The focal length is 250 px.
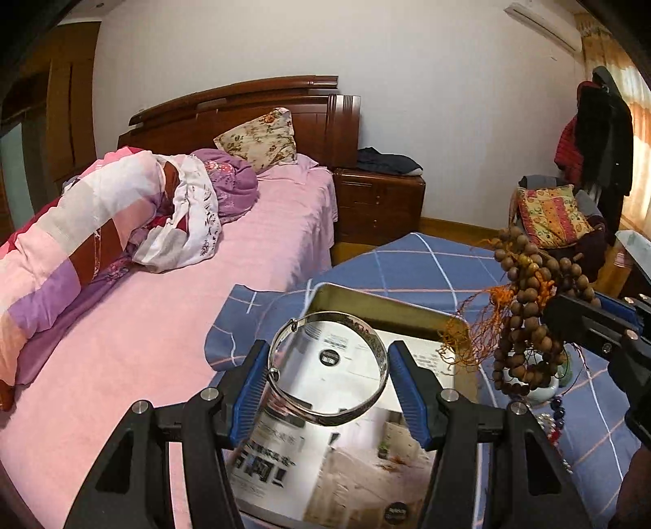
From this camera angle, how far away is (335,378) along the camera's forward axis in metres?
0.200

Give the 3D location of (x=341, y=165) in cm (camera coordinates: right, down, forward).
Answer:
(7.9, -69.3, 139.0)

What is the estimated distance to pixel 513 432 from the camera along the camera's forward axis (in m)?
0.050

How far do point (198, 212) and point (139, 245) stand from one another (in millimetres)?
200

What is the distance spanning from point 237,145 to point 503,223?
82.89 inches

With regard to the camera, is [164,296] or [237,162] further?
[237,162]

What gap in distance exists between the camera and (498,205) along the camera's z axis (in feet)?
5.393

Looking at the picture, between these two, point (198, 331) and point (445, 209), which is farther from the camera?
point (445, 209)

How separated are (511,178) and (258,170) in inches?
73.83

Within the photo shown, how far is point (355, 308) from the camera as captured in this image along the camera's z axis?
0.239 metres

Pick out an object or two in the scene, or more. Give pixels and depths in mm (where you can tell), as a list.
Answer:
- pink bed (143, 346): 371 mm
- beads (529, 318): 88 mm
- silver bangle (330, 411)
- white bangle (543, 393)
- open metal tin (391, 309): 227 mm

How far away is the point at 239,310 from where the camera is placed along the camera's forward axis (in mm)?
449

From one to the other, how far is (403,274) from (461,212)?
5.911 ft

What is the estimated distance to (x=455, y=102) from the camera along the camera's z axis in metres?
1.240

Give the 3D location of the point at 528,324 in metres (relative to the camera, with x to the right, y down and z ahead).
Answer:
(0.093, 0.020, 0.088)

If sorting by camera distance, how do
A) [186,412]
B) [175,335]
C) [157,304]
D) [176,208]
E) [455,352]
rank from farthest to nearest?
1. [176,208]
2. [157,304]
3. [175,335]
4. [455,352]
5. [186,412]

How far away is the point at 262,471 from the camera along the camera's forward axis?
12.6cm

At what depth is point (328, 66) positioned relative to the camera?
3.954ft
